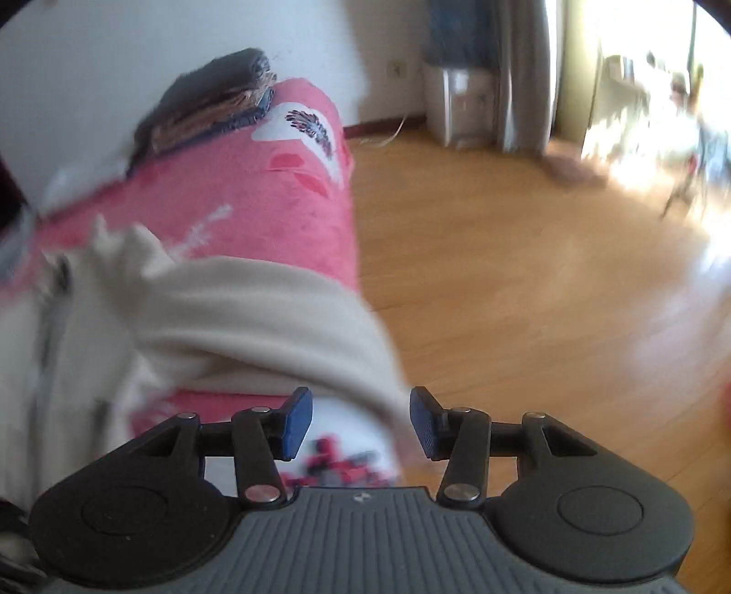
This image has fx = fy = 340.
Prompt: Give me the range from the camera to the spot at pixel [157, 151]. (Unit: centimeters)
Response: 52.5 centimetres.

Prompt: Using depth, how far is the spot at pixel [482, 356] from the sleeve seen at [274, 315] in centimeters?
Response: 62.4 centimetres.

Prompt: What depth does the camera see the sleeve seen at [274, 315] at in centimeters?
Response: 24.7 centimetres.

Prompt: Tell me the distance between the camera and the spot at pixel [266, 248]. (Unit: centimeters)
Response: 30.0 centimetres.

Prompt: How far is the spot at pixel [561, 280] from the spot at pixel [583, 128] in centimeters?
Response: 86.9 centimetres.

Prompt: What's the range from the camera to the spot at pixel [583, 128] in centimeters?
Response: 110.7 centimetres.

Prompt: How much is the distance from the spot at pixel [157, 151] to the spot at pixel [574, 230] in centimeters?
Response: 118.8 centimetres.

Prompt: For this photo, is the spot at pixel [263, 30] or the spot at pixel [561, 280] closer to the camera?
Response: The spot at pixel [561, 280].

